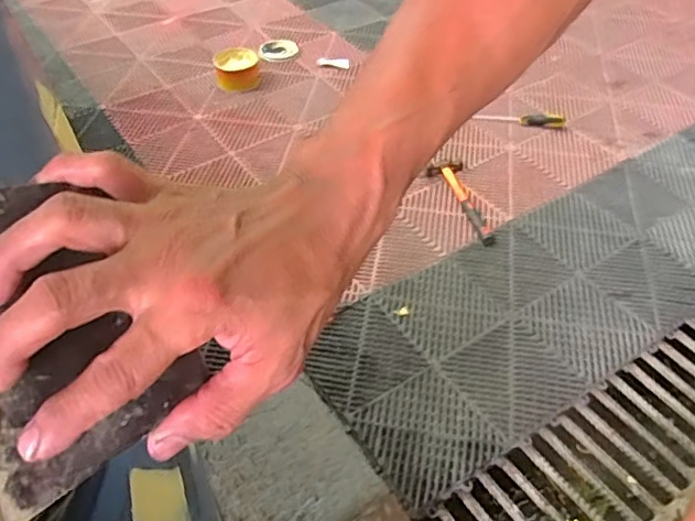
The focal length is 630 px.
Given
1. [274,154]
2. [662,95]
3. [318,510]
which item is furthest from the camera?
[662,95]

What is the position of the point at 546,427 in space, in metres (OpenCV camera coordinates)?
(0.352, 0.296, 1.118)

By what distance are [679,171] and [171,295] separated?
64.19 inches

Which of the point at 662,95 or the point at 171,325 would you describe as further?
the point at 662,95

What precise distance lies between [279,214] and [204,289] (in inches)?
2.06

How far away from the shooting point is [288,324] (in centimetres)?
27.9

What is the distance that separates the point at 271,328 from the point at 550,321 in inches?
41.85

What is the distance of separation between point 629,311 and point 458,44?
1.106 meters

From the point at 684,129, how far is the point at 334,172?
1710 millimetres

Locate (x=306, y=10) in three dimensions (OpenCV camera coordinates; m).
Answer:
(-0.141, -0.862, 2.180)

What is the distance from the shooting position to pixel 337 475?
40.24 inches

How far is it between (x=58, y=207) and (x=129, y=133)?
1.537 meters

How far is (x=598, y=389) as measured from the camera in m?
1.148

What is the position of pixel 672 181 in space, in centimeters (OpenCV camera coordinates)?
(80.6, -19.7, 157.2)

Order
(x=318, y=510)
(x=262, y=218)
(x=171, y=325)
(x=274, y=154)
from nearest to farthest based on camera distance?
(x=171, y=325) < (x=262, y=218) < (x=318, y=510) < (x=274, y=154)

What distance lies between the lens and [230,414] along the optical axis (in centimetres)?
28.3

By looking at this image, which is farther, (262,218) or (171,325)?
(262,218)

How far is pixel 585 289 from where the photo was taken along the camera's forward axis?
1.305m

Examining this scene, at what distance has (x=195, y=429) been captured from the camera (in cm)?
28.2

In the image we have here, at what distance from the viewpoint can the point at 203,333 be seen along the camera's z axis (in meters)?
0.260

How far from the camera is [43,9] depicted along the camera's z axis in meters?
2.262

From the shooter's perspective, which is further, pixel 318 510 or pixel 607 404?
pixel 607 404

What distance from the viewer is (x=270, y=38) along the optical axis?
204.2 cm
